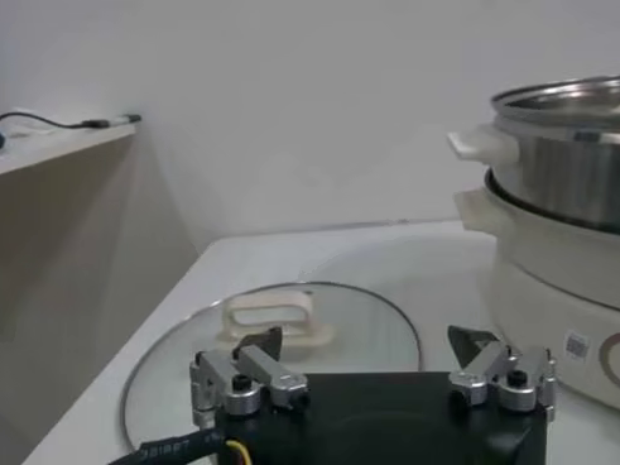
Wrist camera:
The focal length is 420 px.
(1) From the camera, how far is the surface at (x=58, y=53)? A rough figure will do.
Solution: 66 centimetres
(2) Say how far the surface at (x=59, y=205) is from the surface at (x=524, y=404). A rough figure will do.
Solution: 81 centimetres
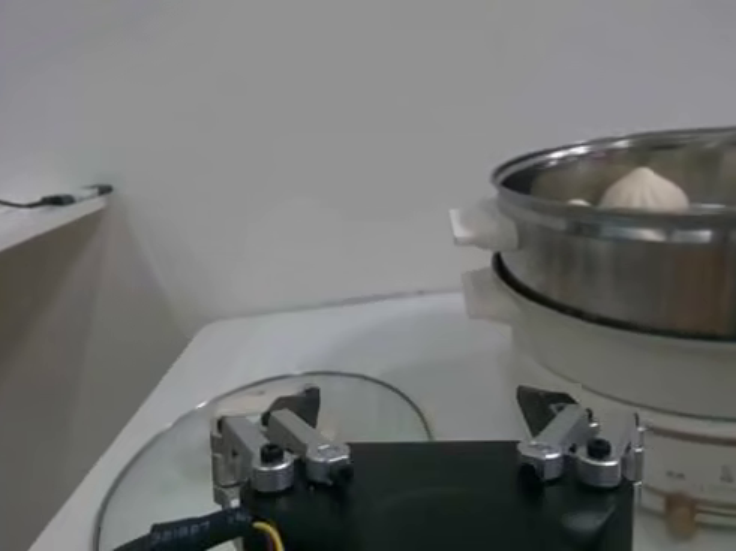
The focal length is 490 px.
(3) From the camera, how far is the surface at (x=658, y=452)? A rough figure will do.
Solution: 30 centimetres
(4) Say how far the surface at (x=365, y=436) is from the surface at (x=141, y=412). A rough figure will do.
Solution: 27 centimetres
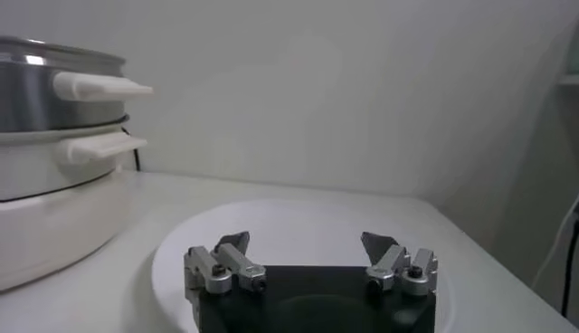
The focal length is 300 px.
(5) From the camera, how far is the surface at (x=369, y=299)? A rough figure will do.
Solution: 14 centimetres
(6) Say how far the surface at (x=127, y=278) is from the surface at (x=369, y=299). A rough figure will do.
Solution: 27 centimetres
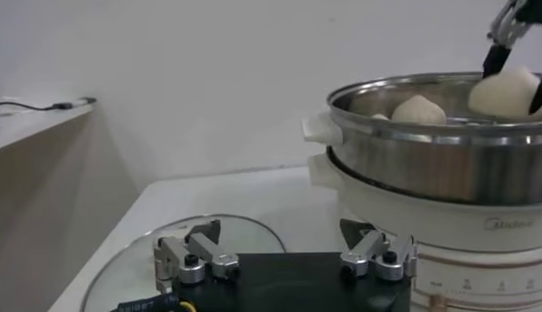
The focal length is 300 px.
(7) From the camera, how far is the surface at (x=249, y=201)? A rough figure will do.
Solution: 60 centimetres
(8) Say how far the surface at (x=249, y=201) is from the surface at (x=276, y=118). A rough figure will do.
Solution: 20 centimetres
